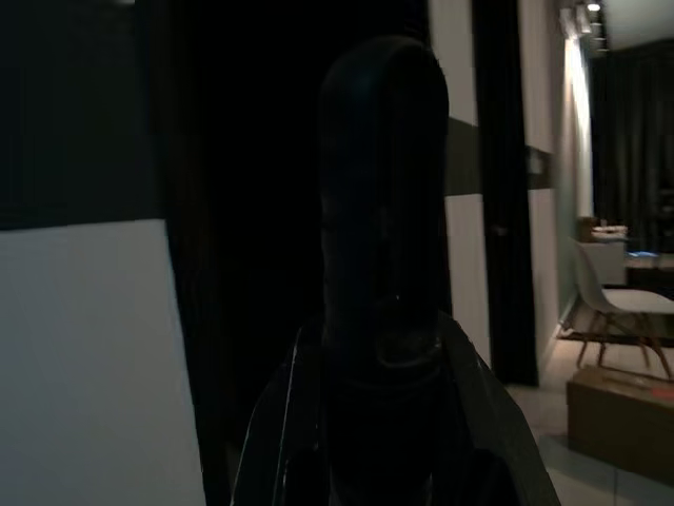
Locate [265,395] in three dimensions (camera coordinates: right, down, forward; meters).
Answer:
(-0.012, 0.025, 0.072)

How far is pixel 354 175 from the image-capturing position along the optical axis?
6.6 centimetres

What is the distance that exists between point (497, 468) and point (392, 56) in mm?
64

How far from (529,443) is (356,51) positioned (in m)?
0.07

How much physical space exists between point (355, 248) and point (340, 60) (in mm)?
30

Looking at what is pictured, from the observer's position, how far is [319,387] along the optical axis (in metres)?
0.07

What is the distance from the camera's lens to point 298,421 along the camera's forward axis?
0.07 metres

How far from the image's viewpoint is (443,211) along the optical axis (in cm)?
7.6

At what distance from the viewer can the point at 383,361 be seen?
0.07m

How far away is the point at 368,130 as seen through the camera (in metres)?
0.06

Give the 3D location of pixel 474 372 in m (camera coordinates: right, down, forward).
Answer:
(0.024, 0.022, 0.074)

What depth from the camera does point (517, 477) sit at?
6.2 centimetres

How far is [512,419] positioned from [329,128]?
55 mm

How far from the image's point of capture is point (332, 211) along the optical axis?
0.07 metres

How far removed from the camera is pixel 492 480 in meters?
0.06

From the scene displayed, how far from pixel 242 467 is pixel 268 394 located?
0.01m

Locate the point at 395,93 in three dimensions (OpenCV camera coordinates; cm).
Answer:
(0.9, -2.4, 6.5)
